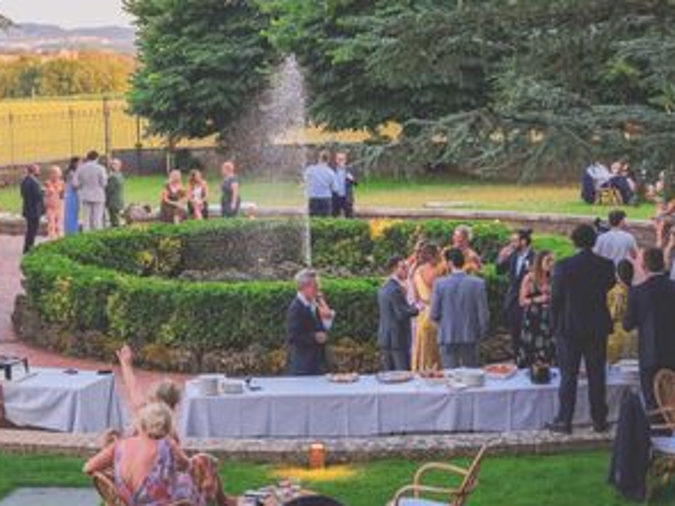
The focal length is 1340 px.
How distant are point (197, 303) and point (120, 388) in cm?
190

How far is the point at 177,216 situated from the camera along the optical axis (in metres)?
22.3

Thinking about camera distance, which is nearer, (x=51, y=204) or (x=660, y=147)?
(x=660, y=147)

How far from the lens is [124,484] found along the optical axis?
7.83 metres

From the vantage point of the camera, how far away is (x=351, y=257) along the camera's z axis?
19.0 metres

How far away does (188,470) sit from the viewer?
7981 mm

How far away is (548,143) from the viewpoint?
22.9 ft

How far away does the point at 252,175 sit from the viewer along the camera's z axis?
1776 inches

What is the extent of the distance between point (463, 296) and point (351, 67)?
87.0ft

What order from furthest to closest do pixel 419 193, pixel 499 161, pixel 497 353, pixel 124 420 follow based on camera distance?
pixel 419 193 → pixel 497 353 → pixel 124 420 → pixel 499 161

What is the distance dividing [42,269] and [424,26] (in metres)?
8.88

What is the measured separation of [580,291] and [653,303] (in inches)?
22.1

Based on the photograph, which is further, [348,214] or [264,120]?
[264,120]

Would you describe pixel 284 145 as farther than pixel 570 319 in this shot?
Yes

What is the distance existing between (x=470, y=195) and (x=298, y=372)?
20.4 metres

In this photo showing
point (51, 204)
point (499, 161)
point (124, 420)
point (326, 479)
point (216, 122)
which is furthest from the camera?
point (216, 122)

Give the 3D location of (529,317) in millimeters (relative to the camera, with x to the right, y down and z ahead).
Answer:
(1694, 561, 11886)

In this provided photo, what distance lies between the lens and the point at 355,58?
118 ft

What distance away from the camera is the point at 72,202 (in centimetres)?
2294

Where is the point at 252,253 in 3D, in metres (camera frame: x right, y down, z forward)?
(-1.22, 0.00, 19.35)

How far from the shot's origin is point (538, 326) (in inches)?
466

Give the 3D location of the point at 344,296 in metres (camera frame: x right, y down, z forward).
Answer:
(0.07, 0.45, 14.08)

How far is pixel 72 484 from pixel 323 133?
33.5 meters
